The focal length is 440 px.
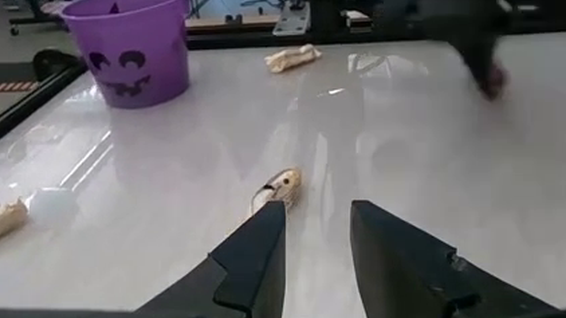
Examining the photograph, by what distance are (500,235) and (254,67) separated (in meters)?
0.40

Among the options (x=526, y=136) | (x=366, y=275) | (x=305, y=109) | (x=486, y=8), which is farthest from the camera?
(x=305, y=109)

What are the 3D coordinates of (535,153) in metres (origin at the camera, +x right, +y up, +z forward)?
(0.221, 0.005, 0.379)

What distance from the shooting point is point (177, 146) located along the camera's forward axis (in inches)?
17.57

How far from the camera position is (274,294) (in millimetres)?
79

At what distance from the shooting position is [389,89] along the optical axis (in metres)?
0.51

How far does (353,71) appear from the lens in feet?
1.84

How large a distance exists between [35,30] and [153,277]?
17.268 feet

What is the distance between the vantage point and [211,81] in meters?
0.58

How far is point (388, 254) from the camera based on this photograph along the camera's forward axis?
81 millimetres

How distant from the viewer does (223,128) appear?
1.542 ft

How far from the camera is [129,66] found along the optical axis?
19.40 inches

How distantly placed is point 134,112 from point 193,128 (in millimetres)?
99

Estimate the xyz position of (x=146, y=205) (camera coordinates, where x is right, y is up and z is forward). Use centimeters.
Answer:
(-11.6, -4.0, 36.9)

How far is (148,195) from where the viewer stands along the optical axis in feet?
1.25

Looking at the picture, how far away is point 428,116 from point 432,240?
1.289ft

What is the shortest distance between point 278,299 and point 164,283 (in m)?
0.23

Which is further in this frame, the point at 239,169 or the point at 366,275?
the point at 239,169

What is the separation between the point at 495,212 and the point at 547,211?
3.7 centimetres

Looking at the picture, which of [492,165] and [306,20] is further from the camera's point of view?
[306,20]

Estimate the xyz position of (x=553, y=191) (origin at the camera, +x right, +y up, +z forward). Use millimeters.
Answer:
(210, -25, 337)

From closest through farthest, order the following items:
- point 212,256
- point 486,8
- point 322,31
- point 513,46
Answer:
point 212,256 → point 486,8 → point 513,46 → point 322,31
